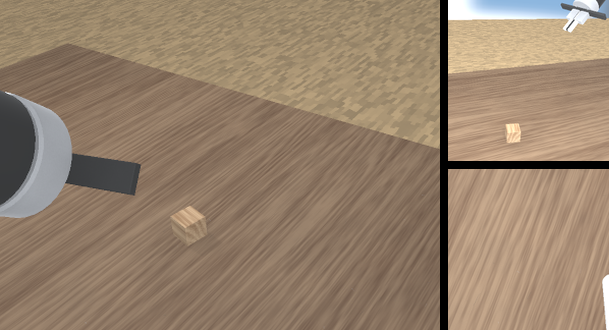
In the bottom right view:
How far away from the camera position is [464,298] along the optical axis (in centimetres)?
35.9

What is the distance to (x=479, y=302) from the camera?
35.6 centimetres

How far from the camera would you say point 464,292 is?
0.360 metres

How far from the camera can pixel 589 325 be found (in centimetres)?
33.4

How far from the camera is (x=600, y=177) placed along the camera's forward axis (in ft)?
1.206
